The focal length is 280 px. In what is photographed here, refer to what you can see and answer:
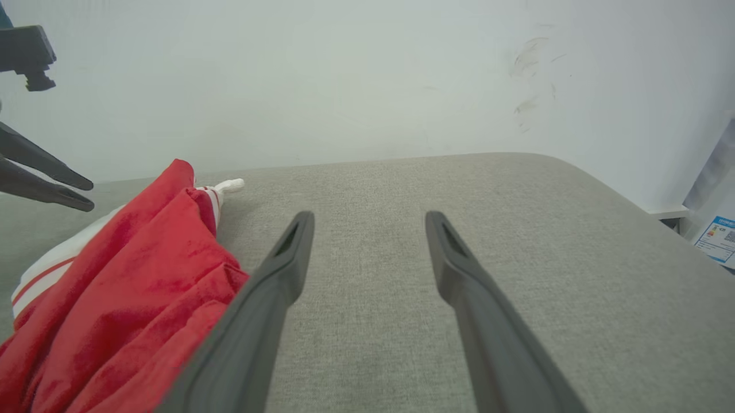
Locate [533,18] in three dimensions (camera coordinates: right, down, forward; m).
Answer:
(0.297, -0.329, 0.481)

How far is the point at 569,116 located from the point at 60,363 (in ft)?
2.549

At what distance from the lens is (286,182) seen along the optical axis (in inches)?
14.67

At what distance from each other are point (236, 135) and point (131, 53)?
0.227m

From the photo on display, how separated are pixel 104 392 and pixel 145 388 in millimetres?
24

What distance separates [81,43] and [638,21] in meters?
1.024

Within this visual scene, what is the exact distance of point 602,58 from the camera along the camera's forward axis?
1.686 feet

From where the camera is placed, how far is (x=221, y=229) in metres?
0.282

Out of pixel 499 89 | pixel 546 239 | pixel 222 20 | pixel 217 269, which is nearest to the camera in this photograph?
pixel 217 269

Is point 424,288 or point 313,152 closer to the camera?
point 424,288

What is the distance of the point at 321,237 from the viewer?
10.34 inches

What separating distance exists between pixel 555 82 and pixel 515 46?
115 mm

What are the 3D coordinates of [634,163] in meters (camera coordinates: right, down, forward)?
(0.635, -0.094, 0.634)

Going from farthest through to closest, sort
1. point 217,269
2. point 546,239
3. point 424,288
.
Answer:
point 546,239
point 424,288
point 217,269

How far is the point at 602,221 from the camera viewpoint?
0.277 m

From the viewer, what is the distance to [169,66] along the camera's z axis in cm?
50.5

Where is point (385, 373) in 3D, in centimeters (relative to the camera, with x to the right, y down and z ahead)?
(1.2, 10.1, 16.4)

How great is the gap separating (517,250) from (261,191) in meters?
0.289

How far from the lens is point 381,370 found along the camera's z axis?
6.52 inches

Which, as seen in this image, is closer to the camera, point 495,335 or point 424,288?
point 495,335

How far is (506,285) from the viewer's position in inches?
8.35

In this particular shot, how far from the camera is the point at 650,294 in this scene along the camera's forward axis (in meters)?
0.201

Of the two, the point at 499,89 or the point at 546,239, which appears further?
the point at 499,89
